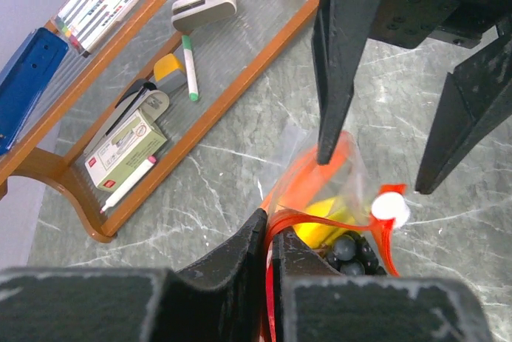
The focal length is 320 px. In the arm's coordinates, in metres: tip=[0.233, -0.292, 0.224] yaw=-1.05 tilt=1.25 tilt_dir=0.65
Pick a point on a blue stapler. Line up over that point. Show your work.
Blue stapler: pixel (1, 109)
Going straight down, the gripper lands at: (353, 259)
Gap right in the image ≈ -0.338 m
Gap up in the image ≈ 0.152 m
Image right, in the arm's axes = (cos(yaw), sin(yaw)) = (cos(-1.05), sin(-1.05)) = (0.498, -0.867)
Image up, in the arm's axes = (-sin(yaw), cos(yaw)) = (0.867, 0.498)
Move = gap right × image right + gap up × image up = -0.338 × (0.498, -0.867) + 0.152 × (0.867, 0.498) = (-0.037, 0.369) m
New position = tip + move = (0.233, -0.292) + (-0.037, 0.369) = (0.196, 0.077) m
Length of the move = √((-0.037)² + 0.369²) = 0.371 m
Lined up already (within 0.02 m)? 0.371 ≥ 0.02, so no
